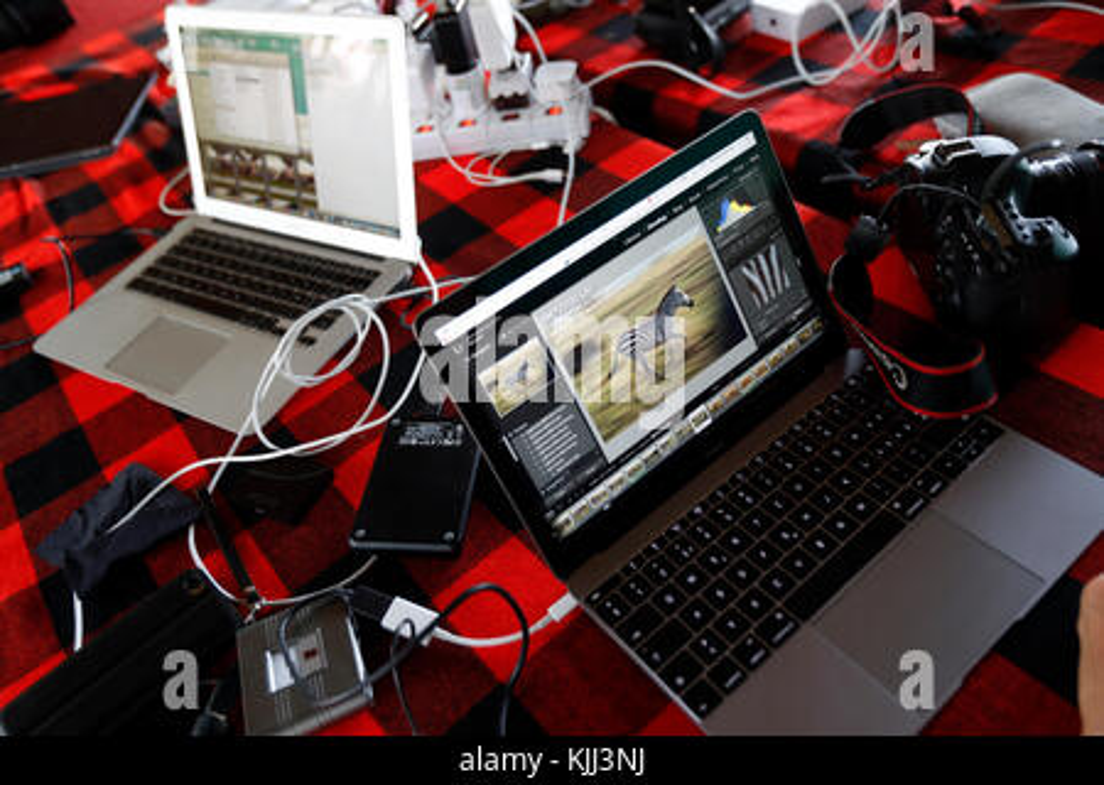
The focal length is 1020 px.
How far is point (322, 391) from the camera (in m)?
0.766
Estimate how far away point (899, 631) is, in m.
0.548
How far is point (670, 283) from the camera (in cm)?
60.7
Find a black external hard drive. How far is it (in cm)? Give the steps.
Location: (418, 489)
Opposite edges: (391, 550), (450, 420)
Size in the image = sqrt((450 - 391)^2 + (550 - 420)^2) = 143 px
True size ≈ 9.2 cm
Depth = focal length * true size / size in the image = 1020 * 9.2 / 143 = 65.6 cm
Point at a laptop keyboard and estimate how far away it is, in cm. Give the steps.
Location: (783, 540)
Opposite edges: (636, 653), (989, 423)
Size in the image = sqrt((989 - 636)^2 + (653 - 423)^2) = 421 px
True size ≈ 24.4 cm
Depth = focal length * true size / size in the image = 1020 * 24.4 / 421 = 59.1 cm
